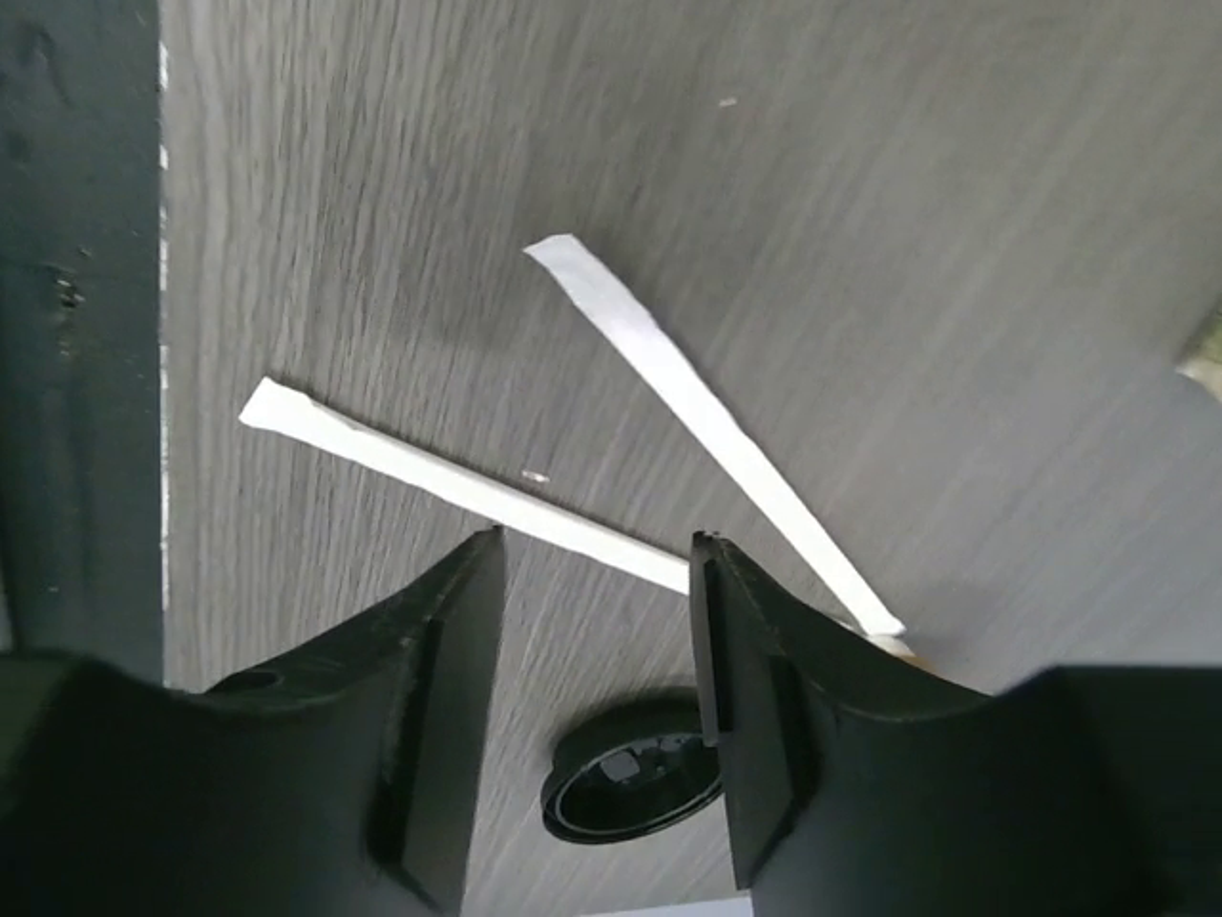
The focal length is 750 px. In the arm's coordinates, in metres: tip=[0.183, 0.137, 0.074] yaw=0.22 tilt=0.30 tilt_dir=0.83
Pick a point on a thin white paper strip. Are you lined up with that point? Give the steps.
Thin white paper strip: pixel (596, 291)
Where the gripper would land: (544, 376)
Gap right in the image ~ 0.014 m
Gap up in the image ~ 0.023 m
Image right, in the arm's axes = (cos(yaw), sin(yaw)) = (cos(0.22), sin(0.22)) = (0.976, 0.218)
Image up, in the arm's axes = (-sin(yaw), cos(yaw)) = (-0.218, 0.976)
Move = gap right * image right + gap up * image up = 0.014 * (0.976, 0.218) + 0.023 * (-0.218, 0.976) = (0.009, 0.025) m
Target = tip + move = (0.183, 0.137) + (0.009, 0.025) = (0.192, 0.162) m
Distance to move = sqrt(0.009**2 + 0.025**2) = 0.027 m
Lined up (within 0.02 m)? 0.027 >= 0.02, so no
